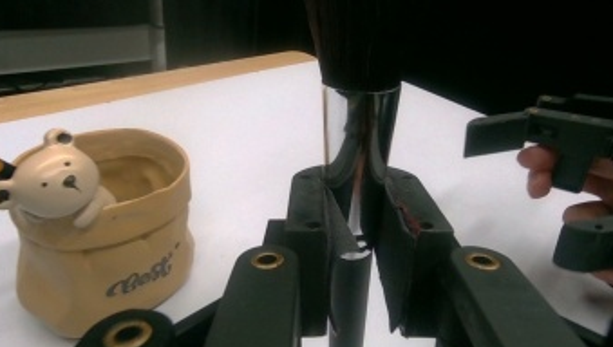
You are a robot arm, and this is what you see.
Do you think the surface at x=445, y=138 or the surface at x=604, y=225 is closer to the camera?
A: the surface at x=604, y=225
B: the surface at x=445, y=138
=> A
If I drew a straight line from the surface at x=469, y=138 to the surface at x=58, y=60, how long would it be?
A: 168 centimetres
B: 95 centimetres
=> A
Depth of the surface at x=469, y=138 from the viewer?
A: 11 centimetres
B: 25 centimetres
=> B
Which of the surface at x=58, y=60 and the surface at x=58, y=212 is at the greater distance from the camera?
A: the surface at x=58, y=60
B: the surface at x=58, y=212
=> A
